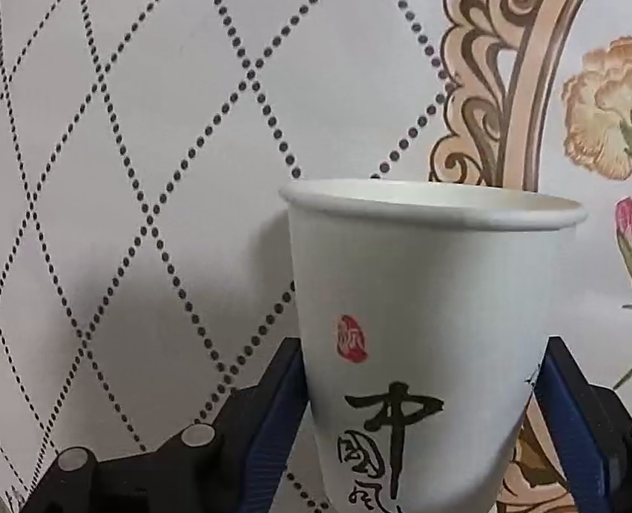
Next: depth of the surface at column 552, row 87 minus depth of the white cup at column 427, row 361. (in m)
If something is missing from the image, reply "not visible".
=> 0.048 m
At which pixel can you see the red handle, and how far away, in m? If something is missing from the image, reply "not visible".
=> not visible
